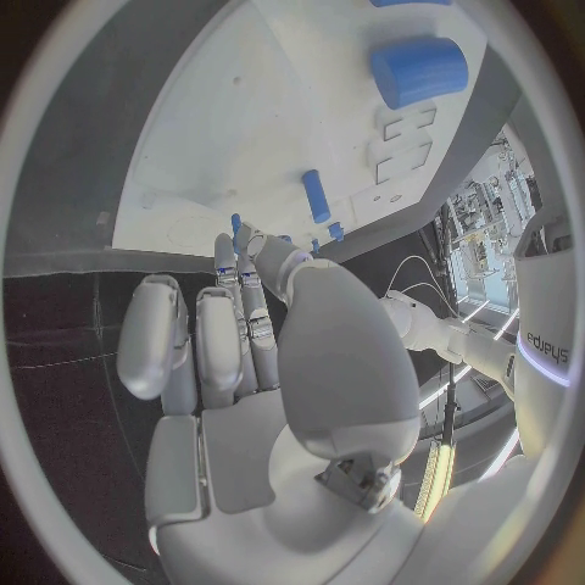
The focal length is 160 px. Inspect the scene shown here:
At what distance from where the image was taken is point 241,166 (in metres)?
0.122

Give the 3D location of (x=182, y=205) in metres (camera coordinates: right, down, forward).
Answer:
(-0.106, -0.070, 0.139)

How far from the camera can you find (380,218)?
348 mm

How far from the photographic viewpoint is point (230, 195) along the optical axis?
5.93 inches

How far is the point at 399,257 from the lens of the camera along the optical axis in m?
0.668

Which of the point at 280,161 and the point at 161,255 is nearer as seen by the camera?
the point at 280,161

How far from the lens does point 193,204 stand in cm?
14.5

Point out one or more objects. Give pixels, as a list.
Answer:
- thick blue cylinder [418,72]

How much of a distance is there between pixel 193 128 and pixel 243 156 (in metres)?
0.045

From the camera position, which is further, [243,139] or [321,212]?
[321,212]

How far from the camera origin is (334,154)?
137mm

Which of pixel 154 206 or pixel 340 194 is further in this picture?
pixel 340 194

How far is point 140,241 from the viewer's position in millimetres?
155

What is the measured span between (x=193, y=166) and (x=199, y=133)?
0.084 ft

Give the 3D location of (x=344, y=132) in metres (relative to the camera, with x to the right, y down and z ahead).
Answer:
(0.050, -0.111, 0.113)

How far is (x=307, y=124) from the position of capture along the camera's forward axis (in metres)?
0.101

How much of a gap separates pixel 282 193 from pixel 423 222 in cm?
64.3

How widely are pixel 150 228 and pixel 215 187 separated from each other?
9.3cm
